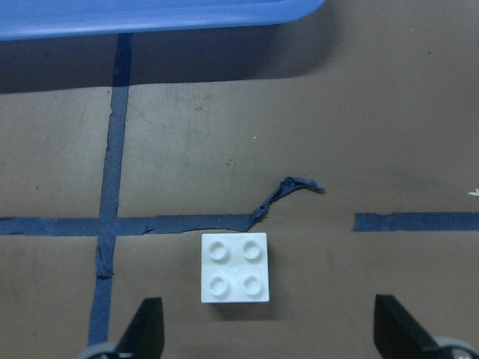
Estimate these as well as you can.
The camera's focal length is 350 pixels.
**Question:** Confirm or deny: the block at <233, 257> is wider than 6.7 centimeters.
Options: No | Yes
**Answer:** No

**Question:** Distance from the blue tray at <167, 18> to the block at <233, 257>?
Options: 13.2 centimeters | 4.6 centimeters | 7.8 centimeters
**Answer:** 13.2 centimeters

